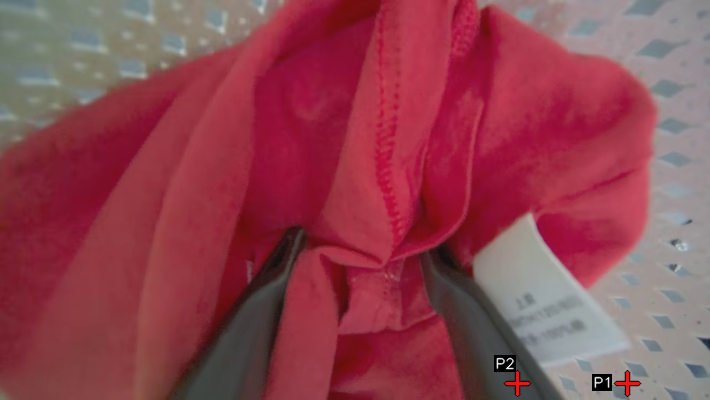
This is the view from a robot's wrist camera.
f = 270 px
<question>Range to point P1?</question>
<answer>0.103 metres.</answer>
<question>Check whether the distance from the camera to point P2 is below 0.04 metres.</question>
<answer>No.</answer>
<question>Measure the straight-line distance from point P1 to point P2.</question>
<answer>0.099 metres.</answer>
